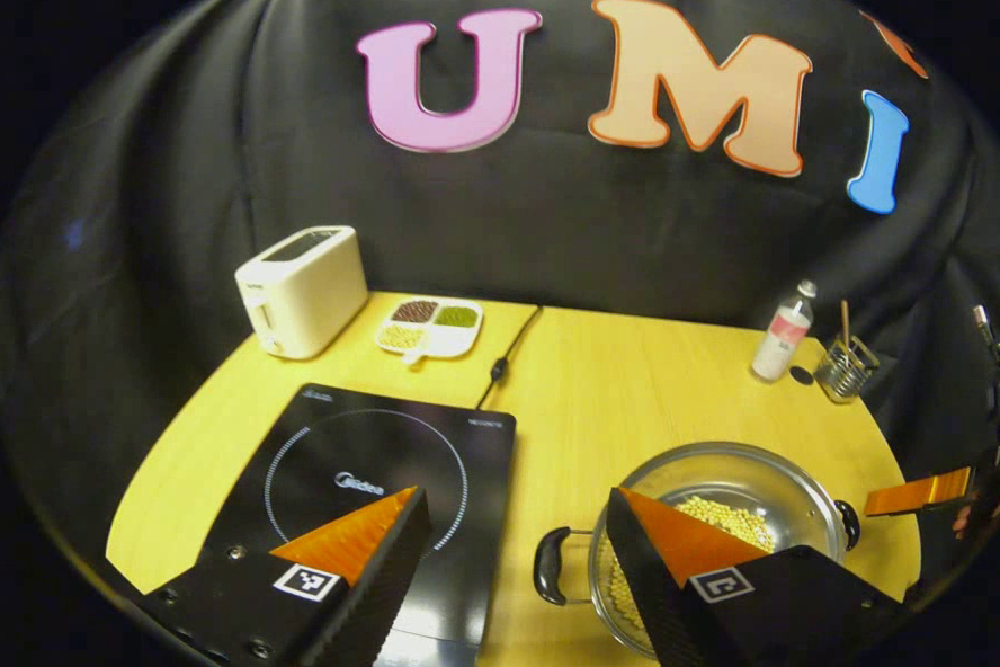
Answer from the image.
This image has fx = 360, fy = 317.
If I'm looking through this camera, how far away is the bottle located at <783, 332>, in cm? Estimated at 41.1 centimetres.
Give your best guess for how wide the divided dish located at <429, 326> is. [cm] I'd estimate 15.9 centimetres.
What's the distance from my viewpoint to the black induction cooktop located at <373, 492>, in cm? Approximately 27.1 centimetres.
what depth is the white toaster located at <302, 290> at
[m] It's about 0.430 metres away.
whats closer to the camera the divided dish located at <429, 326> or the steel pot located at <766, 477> It's the steel pot.
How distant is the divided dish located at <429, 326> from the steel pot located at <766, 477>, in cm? Roughly 49.8 centimetres in a straight line.
